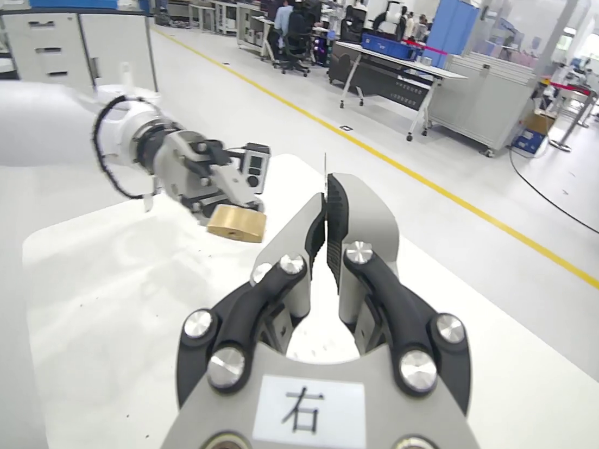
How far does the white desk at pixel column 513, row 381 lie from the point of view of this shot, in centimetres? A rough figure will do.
~34 centimetres

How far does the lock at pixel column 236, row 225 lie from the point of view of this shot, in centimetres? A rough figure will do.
~21 centimetres

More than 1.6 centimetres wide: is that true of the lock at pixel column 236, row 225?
yes

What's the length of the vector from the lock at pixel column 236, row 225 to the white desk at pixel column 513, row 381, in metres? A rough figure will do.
~0.44 metres

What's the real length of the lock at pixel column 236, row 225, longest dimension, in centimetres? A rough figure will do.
~4 centimetres

